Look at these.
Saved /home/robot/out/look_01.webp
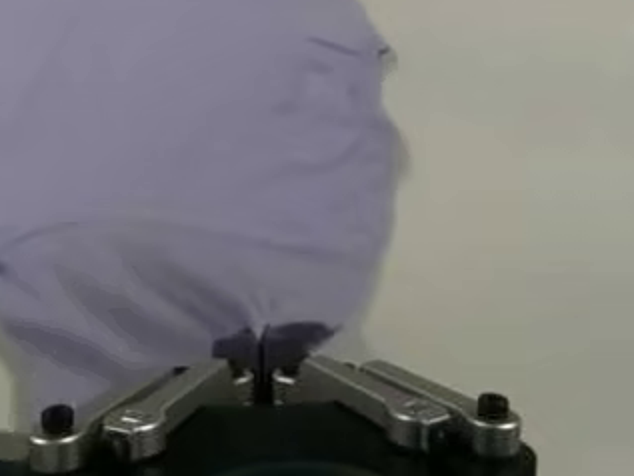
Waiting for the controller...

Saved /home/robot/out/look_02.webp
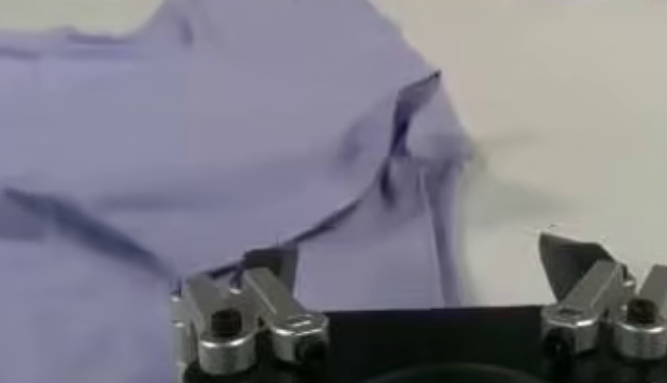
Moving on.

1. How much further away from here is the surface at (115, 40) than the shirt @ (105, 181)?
approx. 12.2 cm
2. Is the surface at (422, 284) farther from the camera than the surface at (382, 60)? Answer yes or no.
no
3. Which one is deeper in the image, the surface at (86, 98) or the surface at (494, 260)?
the surface at (86, 98)
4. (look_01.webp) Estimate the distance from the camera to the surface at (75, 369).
approx. 29.4 cm
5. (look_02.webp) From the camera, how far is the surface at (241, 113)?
approx. 38.8 cm
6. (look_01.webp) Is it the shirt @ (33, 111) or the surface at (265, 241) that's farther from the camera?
the shirt @ (33, 111)
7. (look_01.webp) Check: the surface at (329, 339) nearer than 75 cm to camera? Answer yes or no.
yes
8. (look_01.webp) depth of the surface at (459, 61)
approx. 54.2 cm
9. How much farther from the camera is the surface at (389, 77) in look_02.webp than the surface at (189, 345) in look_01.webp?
10.8 cm
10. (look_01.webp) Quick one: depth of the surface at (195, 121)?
approx. 44.7 cm
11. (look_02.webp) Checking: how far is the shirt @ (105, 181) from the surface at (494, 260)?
approx. 20.0 cm
